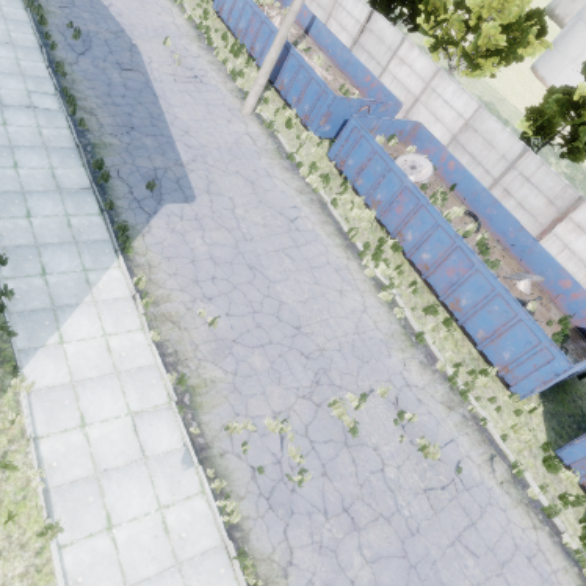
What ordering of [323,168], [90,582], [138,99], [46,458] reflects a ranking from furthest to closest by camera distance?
1. [323,168]
2. [138,99]
3. [46,458]
4. [90,582]

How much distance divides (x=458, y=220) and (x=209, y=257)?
10.9 meters

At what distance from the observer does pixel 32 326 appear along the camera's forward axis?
1087cm

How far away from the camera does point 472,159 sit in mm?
24372

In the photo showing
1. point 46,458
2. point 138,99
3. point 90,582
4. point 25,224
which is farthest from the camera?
point 138,99

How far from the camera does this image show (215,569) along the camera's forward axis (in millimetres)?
9978

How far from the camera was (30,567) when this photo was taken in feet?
27.8

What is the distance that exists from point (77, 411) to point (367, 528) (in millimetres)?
6882

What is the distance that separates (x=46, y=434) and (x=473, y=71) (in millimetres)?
25187

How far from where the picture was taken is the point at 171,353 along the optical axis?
12260 mm

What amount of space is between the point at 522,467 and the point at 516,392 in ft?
8.32

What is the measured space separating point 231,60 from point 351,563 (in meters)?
21.8

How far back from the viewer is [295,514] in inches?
450

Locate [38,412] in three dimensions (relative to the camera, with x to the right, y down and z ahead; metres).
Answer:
(-5.21, 2.41, 9.91)

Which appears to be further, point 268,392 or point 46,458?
point 268,392

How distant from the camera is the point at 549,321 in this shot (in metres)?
18.7

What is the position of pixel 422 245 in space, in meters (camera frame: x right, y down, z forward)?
(4.54, -1.85, 18.88)

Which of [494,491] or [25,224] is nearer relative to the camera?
[25,224]

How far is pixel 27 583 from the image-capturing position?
8346 millimetres

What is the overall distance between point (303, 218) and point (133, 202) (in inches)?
249

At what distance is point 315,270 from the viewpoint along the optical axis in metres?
16.8

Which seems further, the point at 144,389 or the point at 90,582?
the point at 144,389

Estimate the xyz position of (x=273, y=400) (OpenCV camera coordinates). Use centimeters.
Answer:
(-59, 260, 1291)
